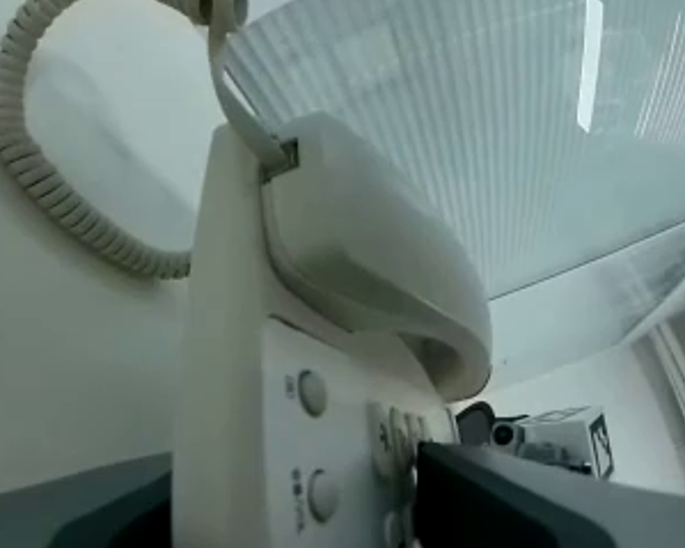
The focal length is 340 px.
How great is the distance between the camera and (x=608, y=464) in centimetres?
20.6

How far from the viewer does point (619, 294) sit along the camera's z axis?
1.533 metres

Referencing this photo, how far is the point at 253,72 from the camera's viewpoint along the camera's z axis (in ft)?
1.419

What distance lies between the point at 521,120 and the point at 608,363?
3482 mm

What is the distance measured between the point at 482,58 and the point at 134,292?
55.8 centimetres

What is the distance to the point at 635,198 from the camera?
83.1 cm

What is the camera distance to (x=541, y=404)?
2.928 meters

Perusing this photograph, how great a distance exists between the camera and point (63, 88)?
0.152 metres

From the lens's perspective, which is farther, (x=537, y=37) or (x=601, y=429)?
(x=537, y=37)

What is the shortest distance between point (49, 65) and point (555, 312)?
73.13 inches

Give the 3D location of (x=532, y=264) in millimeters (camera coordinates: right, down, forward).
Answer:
(613, -33, 1037)

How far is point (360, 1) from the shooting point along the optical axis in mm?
378

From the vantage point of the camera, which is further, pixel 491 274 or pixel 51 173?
pixel 491 274

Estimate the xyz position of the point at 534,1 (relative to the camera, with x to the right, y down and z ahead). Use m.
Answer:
(0.278, -0.397, 0.392)

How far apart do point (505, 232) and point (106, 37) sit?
0.897 meters

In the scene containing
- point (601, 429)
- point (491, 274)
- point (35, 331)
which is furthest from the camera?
point (491, 274)

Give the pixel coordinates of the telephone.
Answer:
[292, 464]

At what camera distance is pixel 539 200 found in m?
0.776
